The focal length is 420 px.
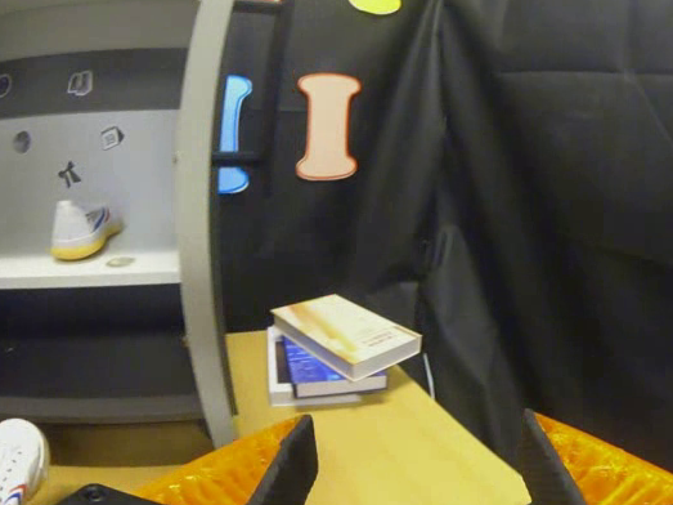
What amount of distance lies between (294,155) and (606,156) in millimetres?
695

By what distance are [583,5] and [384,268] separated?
915mm

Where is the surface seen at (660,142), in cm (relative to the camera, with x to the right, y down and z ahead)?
(53.1, -21.7, 50.6)

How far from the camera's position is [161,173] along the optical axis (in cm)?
64.4

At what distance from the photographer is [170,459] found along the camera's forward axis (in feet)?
1.651

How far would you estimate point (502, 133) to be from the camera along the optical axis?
84.0 cm

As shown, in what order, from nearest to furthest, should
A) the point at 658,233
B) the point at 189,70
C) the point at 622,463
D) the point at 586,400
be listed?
the point at 622,463 < the point at 189,70 < the point at 658,233 < the point at 586,400

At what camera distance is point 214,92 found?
0.549 ft

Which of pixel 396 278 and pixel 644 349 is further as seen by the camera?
pixel 396 278

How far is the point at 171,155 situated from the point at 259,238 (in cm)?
38.3

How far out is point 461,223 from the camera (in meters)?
1.057

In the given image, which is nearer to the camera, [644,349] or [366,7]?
[644,349]

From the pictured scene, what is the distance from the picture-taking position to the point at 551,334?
2.578 feet

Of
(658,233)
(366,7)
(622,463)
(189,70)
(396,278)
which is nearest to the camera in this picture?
(622,463)

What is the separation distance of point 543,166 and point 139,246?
737 millimetres

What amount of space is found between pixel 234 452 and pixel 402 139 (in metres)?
1.055

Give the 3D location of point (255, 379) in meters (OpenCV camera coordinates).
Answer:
(-0.172, 0.285, 0.784)

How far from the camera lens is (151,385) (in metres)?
0.505

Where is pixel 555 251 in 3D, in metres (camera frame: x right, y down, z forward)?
(0.444, -0.001, 0.752)

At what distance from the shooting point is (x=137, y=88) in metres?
0.581

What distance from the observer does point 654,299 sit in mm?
561

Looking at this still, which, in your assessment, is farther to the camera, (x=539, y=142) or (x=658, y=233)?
(x=539, y=142)

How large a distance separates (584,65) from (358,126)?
58.4cm
